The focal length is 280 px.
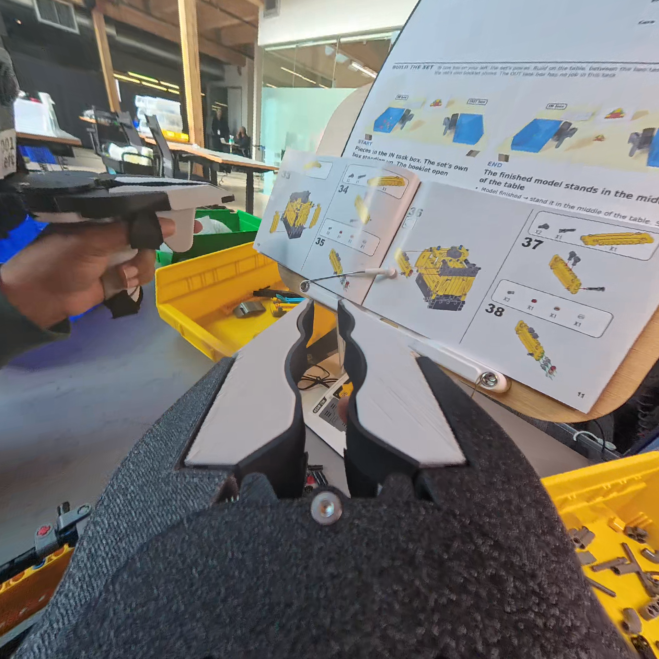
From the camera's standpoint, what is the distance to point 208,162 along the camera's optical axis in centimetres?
307.6

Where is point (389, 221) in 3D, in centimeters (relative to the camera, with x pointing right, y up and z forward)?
(5.5, 10.1, 25.7)

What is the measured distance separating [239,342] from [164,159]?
3.51 metres

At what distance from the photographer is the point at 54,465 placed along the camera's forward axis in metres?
0.26

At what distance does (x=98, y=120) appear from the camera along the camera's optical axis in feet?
12.65

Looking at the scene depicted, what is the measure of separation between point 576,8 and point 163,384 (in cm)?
54.5

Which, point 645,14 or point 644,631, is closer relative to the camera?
point 645,14

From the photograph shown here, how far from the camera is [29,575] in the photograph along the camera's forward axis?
129 mm

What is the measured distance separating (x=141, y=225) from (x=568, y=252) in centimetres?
33.8

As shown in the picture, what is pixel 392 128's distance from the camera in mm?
275

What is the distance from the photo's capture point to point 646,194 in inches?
7.13

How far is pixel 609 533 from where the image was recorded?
0.29 m

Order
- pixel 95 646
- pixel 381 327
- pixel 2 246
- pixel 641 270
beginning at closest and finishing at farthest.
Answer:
pixel 95 646 < pixel 381 327 < pixel 641 270 < pixel 2 246

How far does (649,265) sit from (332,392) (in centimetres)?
31.3

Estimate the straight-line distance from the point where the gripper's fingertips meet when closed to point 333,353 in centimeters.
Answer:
33.6

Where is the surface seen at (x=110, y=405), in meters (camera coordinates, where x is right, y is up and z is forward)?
(-0.257, -0.090, 0.325)

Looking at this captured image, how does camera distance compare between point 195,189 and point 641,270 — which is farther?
point 195,189

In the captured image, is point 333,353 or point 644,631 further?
point 333,353

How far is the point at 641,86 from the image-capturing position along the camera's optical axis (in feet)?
0.62

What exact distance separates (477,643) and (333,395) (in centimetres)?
34.3

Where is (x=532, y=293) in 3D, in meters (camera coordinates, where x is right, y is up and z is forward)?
(0.151, 0.027, 0.205)

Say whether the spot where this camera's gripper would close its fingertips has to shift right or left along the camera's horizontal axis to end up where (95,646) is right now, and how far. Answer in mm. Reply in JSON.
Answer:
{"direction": "left", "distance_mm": 31}

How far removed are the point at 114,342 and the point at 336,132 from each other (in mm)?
422

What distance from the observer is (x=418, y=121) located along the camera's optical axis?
0.26m

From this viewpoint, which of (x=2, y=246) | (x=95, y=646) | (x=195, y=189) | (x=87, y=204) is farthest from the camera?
(x=2, y=246)

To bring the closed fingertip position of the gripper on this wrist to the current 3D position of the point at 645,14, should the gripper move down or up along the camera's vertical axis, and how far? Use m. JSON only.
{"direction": "up", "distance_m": 0.209}

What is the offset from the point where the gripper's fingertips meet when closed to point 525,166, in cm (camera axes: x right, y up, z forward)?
(15.4, 11.3, 6.4)
